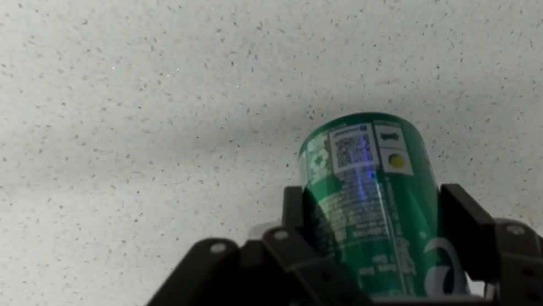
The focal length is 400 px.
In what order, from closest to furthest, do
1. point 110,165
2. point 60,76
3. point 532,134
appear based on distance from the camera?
point 60,76 < point 110,165 < point 532,134

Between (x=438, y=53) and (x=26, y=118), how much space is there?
0.943ft

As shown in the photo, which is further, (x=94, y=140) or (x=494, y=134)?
(x=494, y=134)

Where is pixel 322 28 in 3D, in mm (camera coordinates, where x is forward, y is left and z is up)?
(276, -36, 85)

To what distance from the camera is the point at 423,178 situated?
148mm

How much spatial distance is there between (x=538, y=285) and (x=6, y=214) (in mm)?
324

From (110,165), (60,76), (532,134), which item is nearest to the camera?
(60,76)

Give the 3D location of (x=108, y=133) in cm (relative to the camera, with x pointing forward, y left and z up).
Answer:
(28.5, 11.1, 1.3)

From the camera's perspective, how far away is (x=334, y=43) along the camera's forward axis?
0.280 metres

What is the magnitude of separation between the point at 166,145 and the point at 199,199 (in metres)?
0.048

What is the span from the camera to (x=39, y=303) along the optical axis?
319 millimetres

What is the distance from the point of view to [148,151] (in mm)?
291

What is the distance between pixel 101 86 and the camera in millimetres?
275

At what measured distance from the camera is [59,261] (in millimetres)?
310

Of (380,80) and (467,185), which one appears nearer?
(380,80)

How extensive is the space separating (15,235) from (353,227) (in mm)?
271

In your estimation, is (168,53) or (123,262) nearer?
(168,53)

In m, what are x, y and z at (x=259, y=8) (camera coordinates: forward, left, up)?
(0.269, 0.007, 0.095)

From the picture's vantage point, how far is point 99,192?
0.976ft

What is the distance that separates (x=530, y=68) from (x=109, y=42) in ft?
0.998

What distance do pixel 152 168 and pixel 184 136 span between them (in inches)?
1.32

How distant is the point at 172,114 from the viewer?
0.285 metres

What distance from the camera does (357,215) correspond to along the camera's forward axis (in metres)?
0.137
